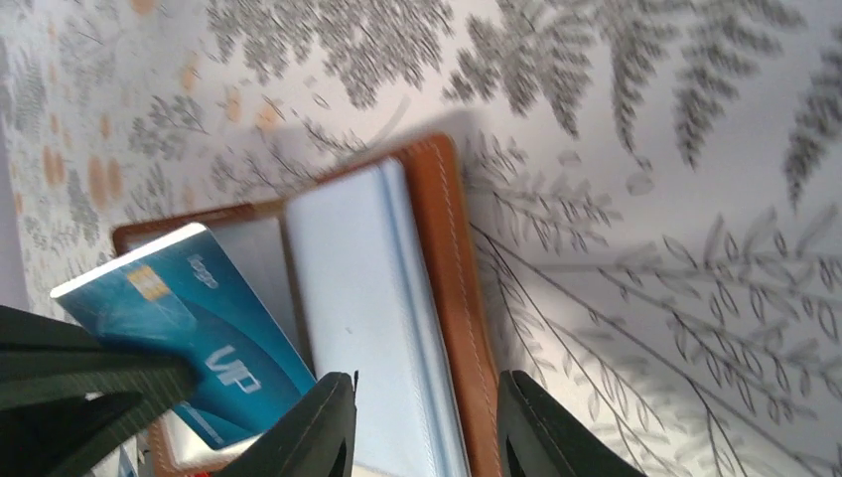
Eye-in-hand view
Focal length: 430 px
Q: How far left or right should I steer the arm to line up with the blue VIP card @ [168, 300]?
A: Left by 8.6 centimeters.
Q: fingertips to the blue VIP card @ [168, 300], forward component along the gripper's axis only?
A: 4.2 centimeters.
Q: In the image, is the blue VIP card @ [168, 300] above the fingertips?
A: Yes.
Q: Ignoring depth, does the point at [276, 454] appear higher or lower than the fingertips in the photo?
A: Lower.
